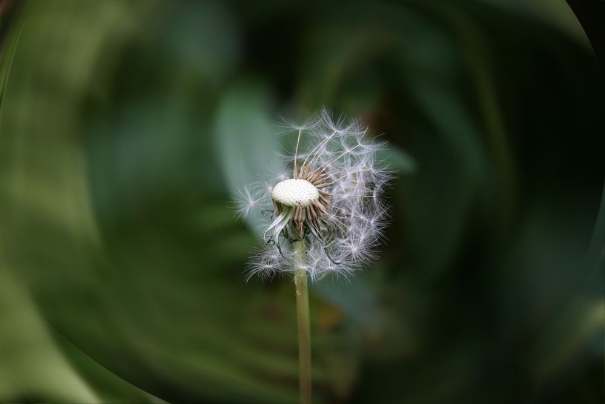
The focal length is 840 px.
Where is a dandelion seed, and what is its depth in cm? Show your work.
Location: (322, 200)
Endpoints: (289, 273), (357, 120)
Apparent span = √((357 − 289)² + (273 − 120)²) = 167 px
True span ≈ 4.2 cm
Depth = focal length × true span / apparent span = 840 × 4.2 / 167 = 21.1 cm
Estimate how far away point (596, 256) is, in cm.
22.1
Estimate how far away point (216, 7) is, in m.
0.24
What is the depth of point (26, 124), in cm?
21.6
